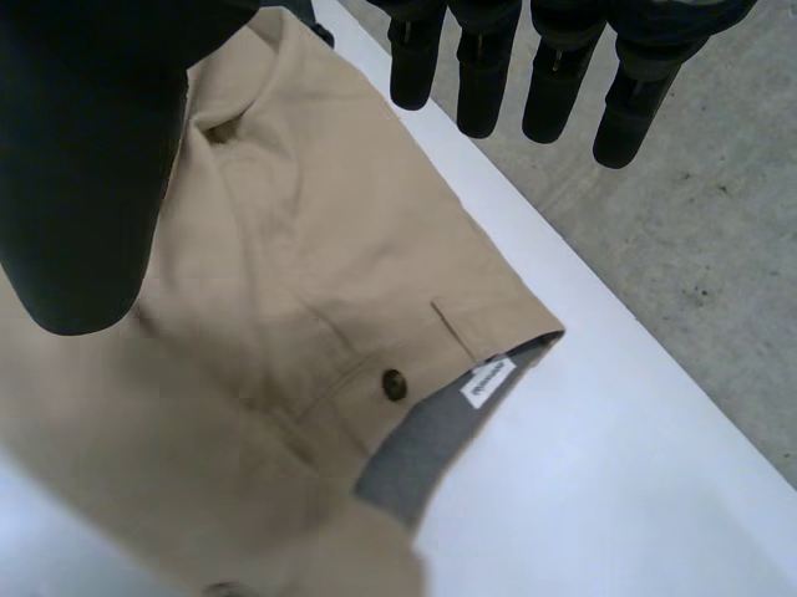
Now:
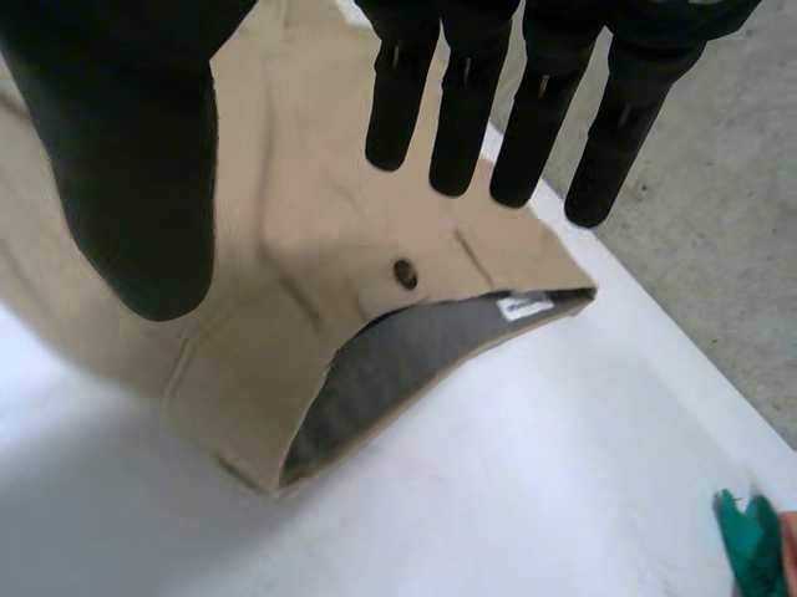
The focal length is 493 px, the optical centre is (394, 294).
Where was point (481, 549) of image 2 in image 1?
out of view
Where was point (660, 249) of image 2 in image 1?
[723, 355]
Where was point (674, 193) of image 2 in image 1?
[736, 300]
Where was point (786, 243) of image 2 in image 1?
out of view
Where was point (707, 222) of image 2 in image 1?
[774, 332]
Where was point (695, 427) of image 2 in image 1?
[768, 567]
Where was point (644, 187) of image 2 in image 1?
[704, 292]
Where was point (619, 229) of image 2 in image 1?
[678, 332]
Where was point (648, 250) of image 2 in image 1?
[709, 355]
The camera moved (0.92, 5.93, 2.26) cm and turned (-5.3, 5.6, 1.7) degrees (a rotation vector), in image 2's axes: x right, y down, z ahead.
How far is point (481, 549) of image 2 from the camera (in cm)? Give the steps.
Match in image 1: out of view, so can't triangulate
Depth by eye ~ 21.0 cm
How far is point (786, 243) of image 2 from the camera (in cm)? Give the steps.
Match in image 1: out of view, so can't triangulate
Depth by eye ~ 50.7 cm
